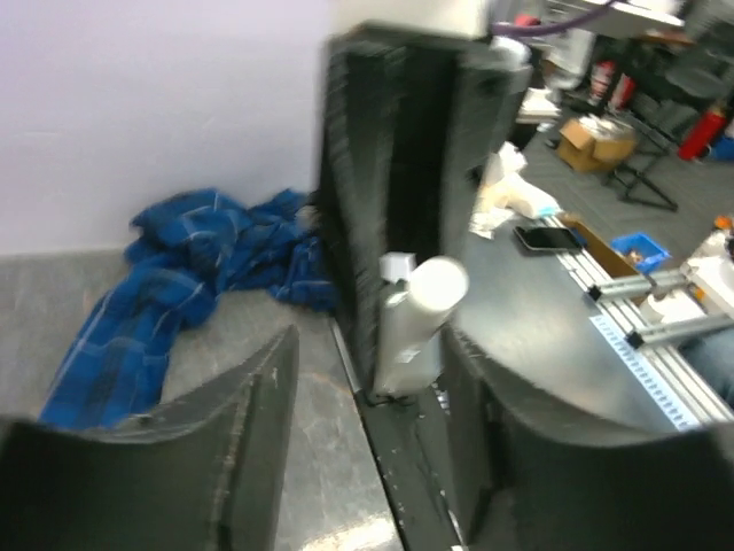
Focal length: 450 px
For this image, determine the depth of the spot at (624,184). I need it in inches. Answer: Roughly 115.8 inches.
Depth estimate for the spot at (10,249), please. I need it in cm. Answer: Roughly 66.6 centimeters.
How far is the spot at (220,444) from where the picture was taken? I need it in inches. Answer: Roughly 2.7 inches.
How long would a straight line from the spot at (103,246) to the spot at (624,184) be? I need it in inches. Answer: Roughly 122.2 inches.
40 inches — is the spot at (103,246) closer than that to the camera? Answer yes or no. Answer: Yes.
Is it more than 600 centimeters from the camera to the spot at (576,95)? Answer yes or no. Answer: No.
